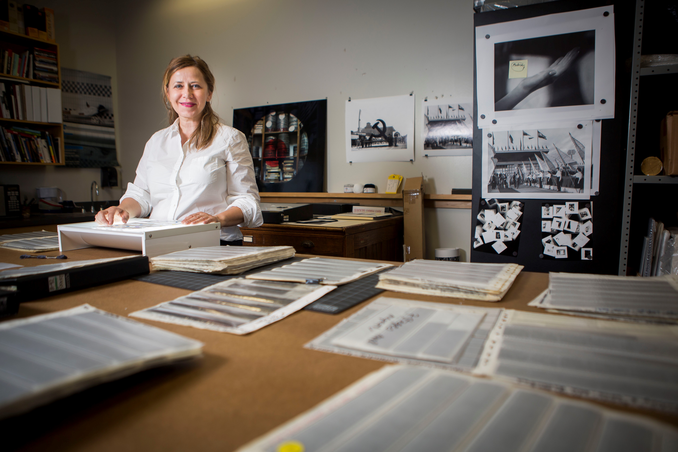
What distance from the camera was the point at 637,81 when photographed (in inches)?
59.8

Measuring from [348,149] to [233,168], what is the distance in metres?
1.46

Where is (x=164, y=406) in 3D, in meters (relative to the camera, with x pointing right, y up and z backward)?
(-0.18, -0.19, -0.42)

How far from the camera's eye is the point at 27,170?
11.5ft

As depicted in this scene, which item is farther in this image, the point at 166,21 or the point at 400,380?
the point at 166,21

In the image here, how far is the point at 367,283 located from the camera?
2.92ft

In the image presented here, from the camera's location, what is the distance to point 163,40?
3977 mm

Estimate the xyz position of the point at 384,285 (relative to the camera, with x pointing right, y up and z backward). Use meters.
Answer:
(0.10, -0.13, -0.85)

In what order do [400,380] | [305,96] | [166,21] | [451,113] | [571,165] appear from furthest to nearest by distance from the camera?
[166,21] > [305,96] > [451,113] > [571,165] > [400,380]

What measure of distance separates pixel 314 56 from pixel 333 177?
978mm

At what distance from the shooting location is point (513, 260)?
1.83m

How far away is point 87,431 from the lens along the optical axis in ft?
1.24

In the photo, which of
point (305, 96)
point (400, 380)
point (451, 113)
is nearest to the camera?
point (400, 380)

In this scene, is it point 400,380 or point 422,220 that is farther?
point 422,220

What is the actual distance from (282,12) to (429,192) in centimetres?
194

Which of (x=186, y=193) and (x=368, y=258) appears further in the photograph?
(x=368, y=258)

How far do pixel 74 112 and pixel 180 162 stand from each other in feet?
9.55

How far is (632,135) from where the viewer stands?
1.54 m

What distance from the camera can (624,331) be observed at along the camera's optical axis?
555 mm

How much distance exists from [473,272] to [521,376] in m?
0.45

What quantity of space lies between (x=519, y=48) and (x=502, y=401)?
1739 millimetres

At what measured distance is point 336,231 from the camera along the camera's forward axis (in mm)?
2248

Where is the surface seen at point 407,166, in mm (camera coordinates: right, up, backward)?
(499, 433, -2885)
